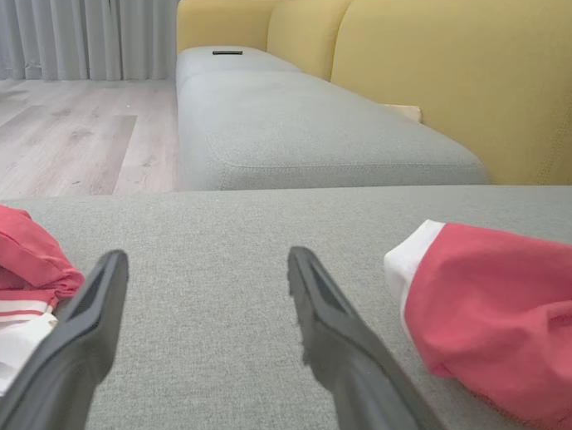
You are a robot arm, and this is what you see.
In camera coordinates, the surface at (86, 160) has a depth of 161 centimetres.
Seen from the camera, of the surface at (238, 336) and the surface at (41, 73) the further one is the surface at (41, 73).
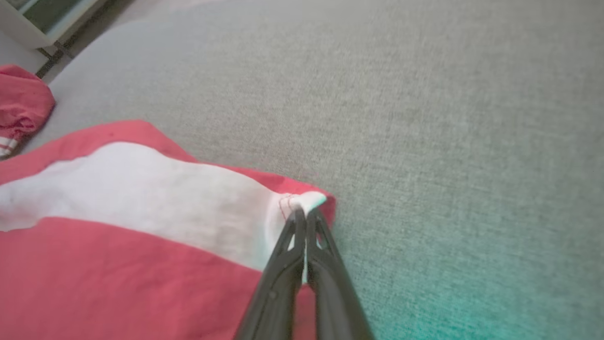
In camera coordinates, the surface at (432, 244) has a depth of 10 centimetres.
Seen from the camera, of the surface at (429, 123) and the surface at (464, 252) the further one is the surface at (429, 123).
